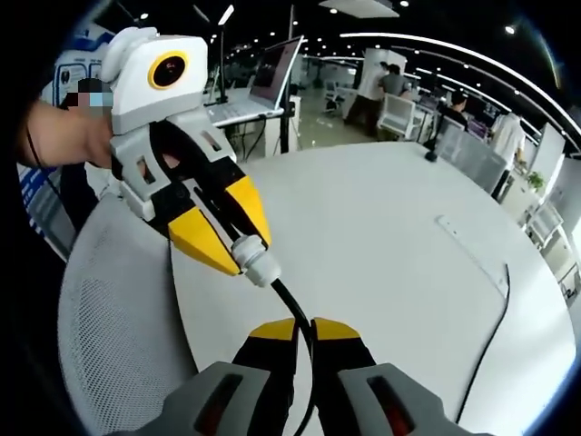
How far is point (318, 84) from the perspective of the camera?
3966 millimetres

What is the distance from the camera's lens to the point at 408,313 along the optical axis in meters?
0.24

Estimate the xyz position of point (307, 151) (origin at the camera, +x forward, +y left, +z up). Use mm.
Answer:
(615, -30, 252)

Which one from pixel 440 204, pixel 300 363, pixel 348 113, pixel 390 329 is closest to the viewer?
pixel 300 363

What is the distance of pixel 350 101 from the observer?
10.290 feet

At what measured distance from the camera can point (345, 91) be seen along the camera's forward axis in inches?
127.37

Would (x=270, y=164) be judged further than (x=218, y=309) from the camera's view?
Yes

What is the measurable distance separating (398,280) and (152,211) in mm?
337

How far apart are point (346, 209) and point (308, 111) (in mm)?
4398

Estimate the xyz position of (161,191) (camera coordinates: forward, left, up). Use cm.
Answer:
(8.8, 7.8, 2.0)

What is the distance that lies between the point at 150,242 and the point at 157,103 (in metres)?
0.29

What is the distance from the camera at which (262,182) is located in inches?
18.42

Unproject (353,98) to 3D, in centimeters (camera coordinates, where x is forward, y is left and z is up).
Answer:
(302.0, -106.7, 246.3)

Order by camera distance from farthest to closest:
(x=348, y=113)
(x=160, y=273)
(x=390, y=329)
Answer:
(x=348, y=113) > (x=160, y=273) > (x=390, y=329)

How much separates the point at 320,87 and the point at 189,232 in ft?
17.37

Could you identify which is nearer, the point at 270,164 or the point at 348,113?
the point at 270,164

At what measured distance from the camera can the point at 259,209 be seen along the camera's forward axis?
124mm

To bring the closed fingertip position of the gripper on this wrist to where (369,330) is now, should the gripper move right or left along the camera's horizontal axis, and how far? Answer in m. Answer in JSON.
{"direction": "right", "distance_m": 0.096}

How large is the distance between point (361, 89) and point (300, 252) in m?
3.39

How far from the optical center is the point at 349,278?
28.8 centimetres

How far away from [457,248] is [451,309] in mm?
175

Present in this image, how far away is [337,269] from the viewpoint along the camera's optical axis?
0.30m

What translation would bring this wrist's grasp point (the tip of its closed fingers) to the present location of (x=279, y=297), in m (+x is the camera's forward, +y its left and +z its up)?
(0.135, 0.031, -0.040)

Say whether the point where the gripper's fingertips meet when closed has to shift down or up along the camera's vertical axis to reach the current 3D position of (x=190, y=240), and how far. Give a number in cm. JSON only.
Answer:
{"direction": "up", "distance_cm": 5.4}

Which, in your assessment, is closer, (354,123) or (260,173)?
(260,173)

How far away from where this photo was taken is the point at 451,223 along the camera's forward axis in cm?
39.9

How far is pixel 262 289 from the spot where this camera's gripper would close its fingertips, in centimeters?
15.7
